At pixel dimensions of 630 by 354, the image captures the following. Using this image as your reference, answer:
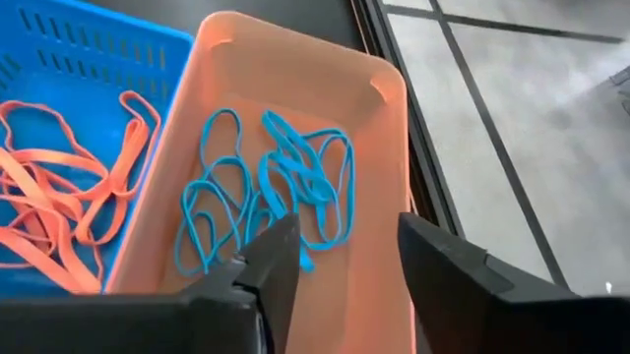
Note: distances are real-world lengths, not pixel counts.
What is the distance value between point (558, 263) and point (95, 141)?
172.4cm

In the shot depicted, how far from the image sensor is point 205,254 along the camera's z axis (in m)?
0.18

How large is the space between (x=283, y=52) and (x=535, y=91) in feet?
7.09

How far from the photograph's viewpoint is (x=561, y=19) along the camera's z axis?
2.34 m

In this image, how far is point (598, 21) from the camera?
8.116 feet

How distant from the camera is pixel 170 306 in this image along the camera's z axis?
0.115 ft

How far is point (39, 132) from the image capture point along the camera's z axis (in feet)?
0.61

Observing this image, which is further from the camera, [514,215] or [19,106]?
[514,215]

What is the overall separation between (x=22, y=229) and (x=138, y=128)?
7.9cm

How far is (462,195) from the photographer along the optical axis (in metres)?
1.36

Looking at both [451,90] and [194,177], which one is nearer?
[194,177]

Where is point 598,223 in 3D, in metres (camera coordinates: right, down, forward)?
(1.394, 0.232, 1.551)

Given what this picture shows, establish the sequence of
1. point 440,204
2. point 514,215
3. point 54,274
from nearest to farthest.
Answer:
point 54,274 → point 440,204 → point 514,215

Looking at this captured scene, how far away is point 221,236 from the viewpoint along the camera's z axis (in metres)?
0.19

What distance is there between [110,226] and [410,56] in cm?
171.4

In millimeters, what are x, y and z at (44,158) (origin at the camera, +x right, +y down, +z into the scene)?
(-143, -9, 168)

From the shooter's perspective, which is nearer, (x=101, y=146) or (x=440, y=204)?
(x=101, y=146)

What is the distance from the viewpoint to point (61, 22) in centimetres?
17.3

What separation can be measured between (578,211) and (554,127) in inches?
19.99

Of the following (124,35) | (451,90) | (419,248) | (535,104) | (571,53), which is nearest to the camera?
(419,248)

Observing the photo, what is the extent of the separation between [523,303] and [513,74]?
2.24 m

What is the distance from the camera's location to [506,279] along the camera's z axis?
62mm

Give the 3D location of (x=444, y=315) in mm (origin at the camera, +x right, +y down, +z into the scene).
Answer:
(31, 33, 75)
